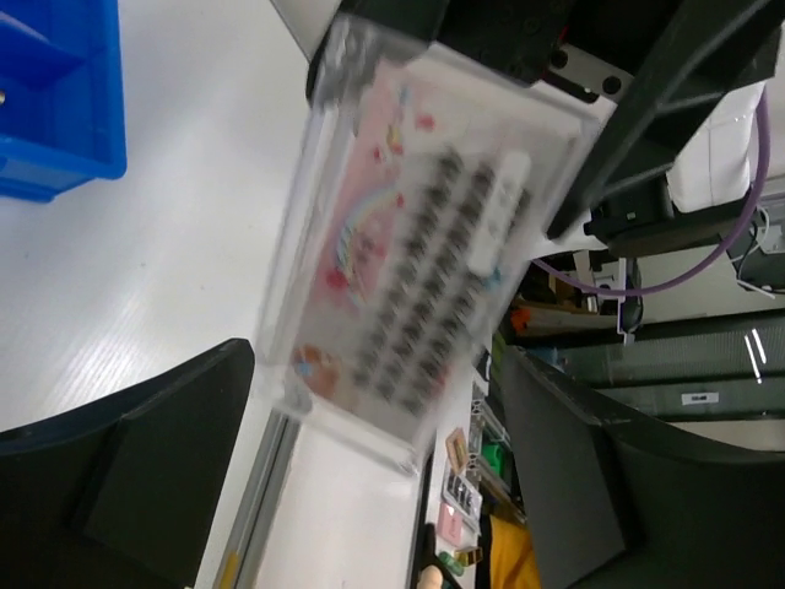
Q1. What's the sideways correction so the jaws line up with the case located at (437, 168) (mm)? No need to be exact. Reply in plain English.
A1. Maybe 17 millimeters right.

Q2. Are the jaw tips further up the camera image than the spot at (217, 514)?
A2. Yes.

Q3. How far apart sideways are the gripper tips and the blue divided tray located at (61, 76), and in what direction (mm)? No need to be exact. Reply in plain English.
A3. Probably 226 millimeters left.

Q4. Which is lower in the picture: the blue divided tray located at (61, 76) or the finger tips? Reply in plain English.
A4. The finger tips are lower in the picture.

